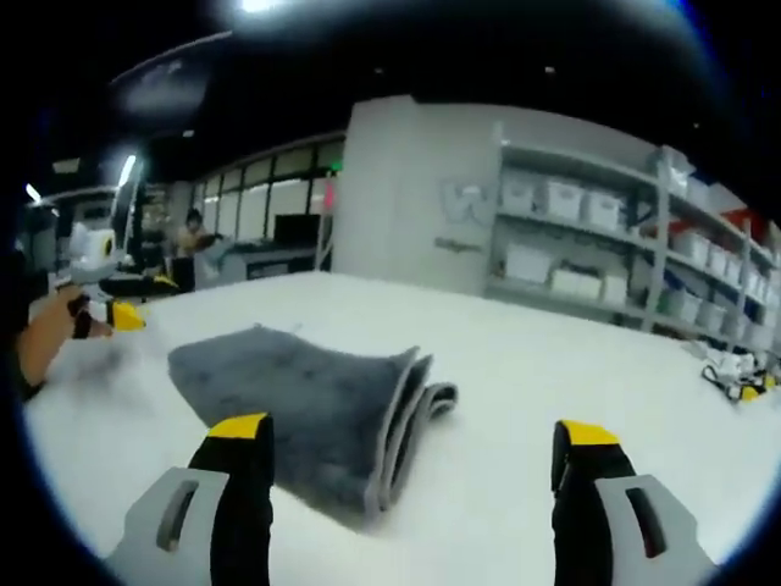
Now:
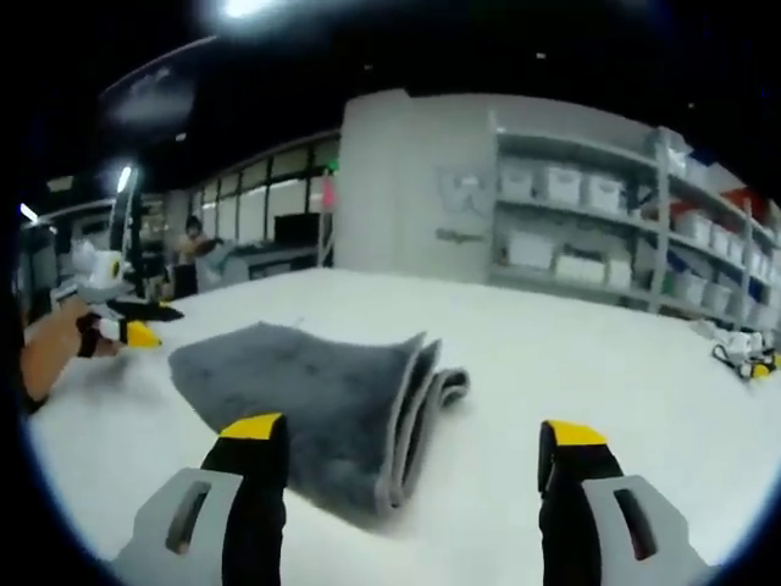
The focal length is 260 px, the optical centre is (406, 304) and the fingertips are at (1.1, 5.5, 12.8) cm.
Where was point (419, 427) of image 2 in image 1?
[408, 438]
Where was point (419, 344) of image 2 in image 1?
[411, 359]
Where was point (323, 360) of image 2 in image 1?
[319, 368]
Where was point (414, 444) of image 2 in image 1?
[402, 453]
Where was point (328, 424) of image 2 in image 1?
[322, 429]
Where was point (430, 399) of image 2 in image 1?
[419, 412]
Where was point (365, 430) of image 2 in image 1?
[357, 437]
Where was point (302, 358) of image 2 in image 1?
[298, 364]
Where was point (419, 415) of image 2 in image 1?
[408, 426]
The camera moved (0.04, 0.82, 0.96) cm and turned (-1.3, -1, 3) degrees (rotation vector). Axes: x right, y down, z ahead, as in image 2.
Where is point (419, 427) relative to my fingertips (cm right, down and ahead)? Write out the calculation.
Same point in image 1: (408, 438)
Lens distortion: small
With the camera's turn undone = (408, 438) rotated by (1.3, 1, -3) degrees = (419, 430)
Parallax in y = 430 − 427 = 3 px, too small to triangulate
Estimated depth ≈ 17.6 cm
Right of the camera ≈ 0.9 cm
Down from the camera ≈ 9.1 cm
From the fingertips = (right, down, depth) − fingertips = (0.9, 9.1, 17.6) − (1.1, 5.5, 12.8) = (-0.2, 3.6, 4.8) cm
Would the fingertips close on that exact spot? no
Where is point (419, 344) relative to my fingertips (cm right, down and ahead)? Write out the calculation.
Same point in image 1: (411, 359)
Lens distortion: small
With the camera's turn undone = (411, 359) rotated by (1.3, 1, -3) degrees = (418, 352)
Parallax in y = 352 − 344 = 8 px, too small to triangulate
Estimated depth ≈ 22.1 cm
Right of the camera = (x − centre x) × depth / focal length = (419 − 406) × 22.1 / 260 = 1.1 cm
Down from the camera = (y − centre y) × depth / focal length = (344 − 304) × 22.1 / 260 = 3.4 cm
From the fingertips = (right, down, depth) − fingertips = (1.1, 3.4, 22.1) − (1.1, 5.5, 12.8) = (0.0, -2.1, 9.3) cm
Would the fingertips close on that exact spot? no
